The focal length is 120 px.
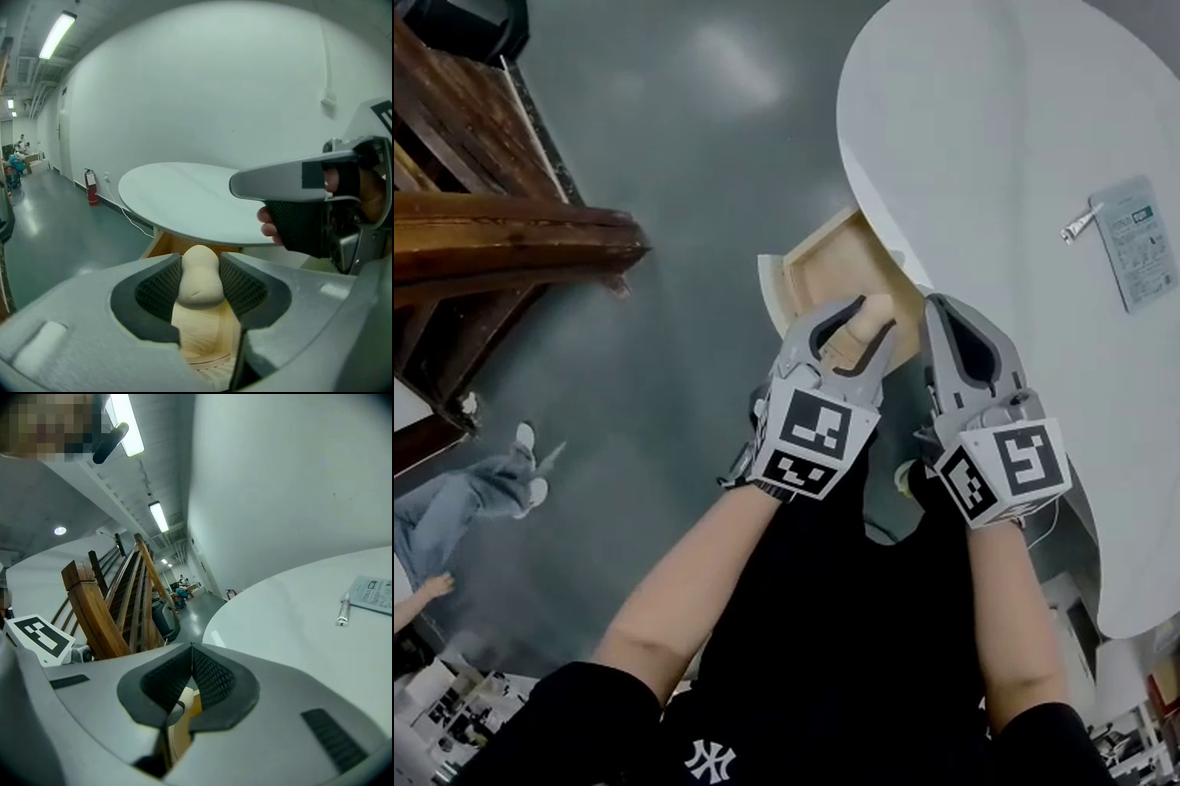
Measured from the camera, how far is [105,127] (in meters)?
0.981

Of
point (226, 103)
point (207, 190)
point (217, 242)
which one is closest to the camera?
point (217, 242)

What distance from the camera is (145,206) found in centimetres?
20.0

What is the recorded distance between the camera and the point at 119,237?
40.71 inches

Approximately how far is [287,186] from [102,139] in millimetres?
1565

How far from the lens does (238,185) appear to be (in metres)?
0.110

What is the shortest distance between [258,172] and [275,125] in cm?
70.0

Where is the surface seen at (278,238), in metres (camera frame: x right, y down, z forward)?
(0.091, 0.048, 0.113)

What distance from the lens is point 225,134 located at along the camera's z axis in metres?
0.656

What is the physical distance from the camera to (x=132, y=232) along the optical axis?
3.645 feet

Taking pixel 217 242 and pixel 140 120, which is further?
pixel 140 120

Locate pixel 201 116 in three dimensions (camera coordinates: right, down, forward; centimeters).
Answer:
(2.9, -49.6, 66.5)

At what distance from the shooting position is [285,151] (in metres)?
0.561

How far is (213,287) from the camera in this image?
0.084m

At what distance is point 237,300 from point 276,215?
0.280ft

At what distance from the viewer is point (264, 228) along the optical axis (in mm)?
117

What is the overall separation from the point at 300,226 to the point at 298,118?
0.757 metres

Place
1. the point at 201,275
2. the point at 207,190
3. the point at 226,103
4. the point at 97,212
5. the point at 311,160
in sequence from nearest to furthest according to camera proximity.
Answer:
the point at 311,160
the point at 201,275
the point at 207,190
the point at 226,103
the point at 97,212

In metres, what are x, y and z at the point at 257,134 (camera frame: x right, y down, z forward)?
(0.346, -0.348, 0.592)

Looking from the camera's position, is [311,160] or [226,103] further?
[226,103]

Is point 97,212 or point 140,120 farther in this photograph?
point 97,212

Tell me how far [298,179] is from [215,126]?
0.718 metres

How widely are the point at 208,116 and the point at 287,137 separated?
18.78 inches
